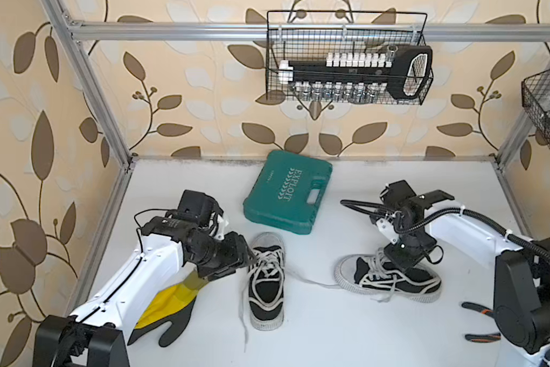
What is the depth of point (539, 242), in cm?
53.5
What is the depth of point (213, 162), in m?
1.227
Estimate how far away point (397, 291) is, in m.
0.895
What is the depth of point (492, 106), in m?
1.114
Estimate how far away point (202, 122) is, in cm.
116.0
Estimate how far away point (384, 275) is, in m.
0.903
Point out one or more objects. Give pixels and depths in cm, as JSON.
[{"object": "black socket bit holder", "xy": [403, 73], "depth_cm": 85.6}]
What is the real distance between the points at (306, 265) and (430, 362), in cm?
35.9
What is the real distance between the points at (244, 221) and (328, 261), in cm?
25.2
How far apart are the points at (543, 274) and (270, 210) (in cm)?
64.1
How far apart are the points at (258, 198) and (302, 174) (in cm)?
14.4
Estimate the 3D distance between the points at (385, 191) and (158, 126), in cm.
71.6
